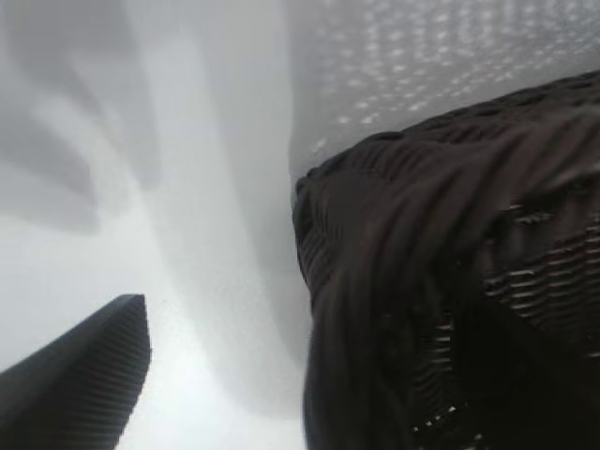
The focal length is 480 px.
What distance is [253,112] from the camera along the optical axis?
0.576 feet

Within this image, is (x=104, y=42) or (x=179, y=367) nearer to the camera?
(x=104, y=42)

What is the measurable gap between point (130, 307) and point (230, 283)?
0.283 feet

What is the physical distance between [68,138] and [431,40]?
0.453ft

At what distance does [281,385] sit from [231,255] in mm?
67

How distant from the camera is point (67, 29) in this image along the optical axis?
0.149 meters

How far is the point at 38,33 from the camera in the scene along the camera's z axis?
147mm

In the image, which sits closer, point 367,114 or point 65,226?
point 65,226

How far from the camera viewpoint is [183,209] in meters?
0.176

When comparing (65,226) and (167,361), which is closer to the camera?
(65,226)

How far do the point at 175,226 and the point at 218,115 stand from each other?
4.3cm

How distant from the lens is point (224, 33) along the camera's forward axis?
0.543 feet

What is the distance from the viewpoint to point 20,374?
7.7cm

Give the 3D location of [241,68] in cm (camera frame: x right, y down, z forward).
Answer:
(-2.3, -5.1, 17.0)

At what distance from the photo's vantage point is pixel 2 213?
15.6 cm

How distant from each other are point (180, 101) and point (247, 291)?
0.077 meters

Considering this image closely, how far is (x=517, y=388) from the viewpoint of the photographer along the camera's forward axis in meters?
0.099

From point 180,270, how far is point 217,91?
0.220 feet

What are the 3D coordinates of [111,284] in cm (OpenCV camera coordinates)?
(-7.0, 2.6, 17.4)

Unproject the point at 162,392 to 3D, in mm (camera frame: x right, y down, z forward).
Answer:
(-57, 71, 194)

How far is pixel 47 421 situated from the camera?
6.8 centimetres
